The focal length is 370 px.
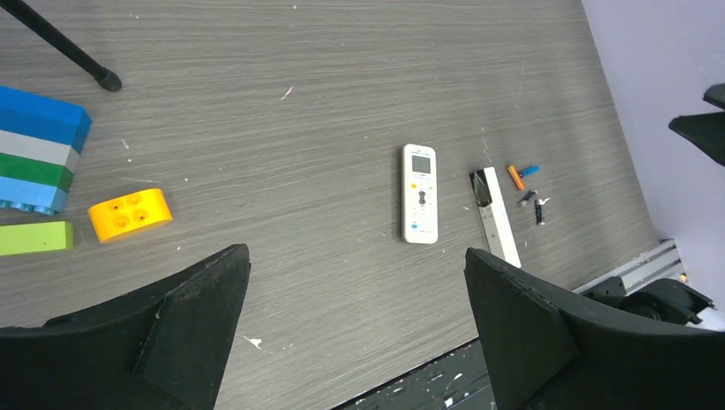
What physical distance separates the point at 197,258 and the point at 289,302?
0.361 feet

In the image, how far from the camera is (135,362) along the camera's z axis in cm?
7.5

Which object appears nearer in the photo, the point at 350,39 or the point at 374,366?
the point at 374,366

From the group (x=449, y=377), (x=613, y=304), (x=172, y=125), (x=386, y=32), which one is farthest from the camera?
(x=613, y=304)

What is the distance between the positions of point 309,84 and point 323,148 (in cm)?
8.4

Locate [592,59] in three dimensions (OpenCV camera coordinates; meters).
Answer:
(0.469, -0.298, 0.744)

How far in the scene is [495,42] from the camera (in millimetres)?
630

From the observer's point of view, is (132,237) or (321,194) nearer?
(132,237)

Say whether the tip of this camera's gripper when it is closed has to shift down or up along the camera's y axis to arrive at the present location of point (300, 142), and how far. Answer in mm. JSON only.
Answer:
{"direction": "up", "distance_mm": 97}

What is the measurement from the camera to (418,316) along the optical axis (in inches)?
18.88

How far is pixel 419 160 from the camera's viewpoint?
49.4 centimetres

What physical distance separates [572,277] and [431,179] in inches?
12.55

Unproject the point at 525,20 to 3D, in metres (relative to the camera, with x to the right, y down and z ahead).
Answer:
(0.300, -0.342, 0.674)

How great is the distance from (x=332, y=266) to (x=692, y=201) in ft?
2.343

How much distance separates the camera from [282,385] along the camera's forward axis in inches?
15.66

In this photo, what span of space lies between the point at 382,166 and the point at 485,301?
382 mm

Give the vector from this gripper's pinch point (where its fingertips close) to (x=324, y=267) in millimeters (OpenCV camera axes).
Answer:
(-42, 55, 289)

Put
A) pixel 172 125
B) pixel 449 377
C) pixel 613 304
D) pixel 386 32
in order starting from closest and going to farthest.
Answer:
1. pixel 172 125
2. pixel 449 377
3. pixel 386 32
4. pixel 613 304

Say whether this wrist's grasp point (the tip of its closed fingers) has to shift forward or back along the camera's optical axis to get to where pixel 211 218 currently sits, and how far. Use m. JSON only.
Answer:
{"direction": "forward", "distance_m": 0.247}

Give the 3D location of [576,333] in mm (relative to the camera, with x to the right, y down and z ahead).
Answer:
(42, 25, 72)

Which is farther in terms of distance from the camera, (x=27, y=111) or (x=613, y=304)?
(x=613, y=304)

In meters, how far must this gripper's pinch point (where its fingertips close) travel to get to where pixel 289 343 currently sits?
0.302

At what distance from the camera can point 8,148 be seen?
30.9cm

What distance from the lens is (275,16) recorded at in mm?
468

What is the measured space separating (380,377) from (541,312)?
0.403 meters

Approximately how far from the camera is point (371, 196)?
18.93 inches

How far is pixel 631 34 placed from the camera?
0.714 m
